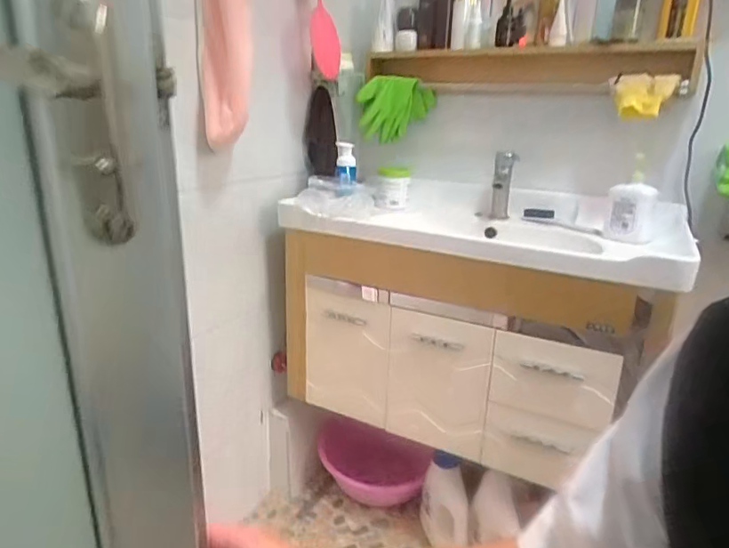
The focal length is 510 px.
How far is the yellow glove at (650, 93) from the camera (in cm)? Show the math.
Edges: (611, 85), (679, 85)
Actual size ~ 13.5 cm
Size in the image = 679 - 611 = 68 px
Distance = focal length * actual size / size in the image = 510 * 13.5 / 68 = 101.2 cm
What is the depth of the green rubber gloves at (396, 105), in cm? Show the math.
Edges: (355, 101), (436, 101)
Actual size ~ 20.7 cm
Size in the image = 436 - 355 = 81 px
Distance = focal length * actual size / size in the image = 510 * 20.7 / 81 = 130.3 cm
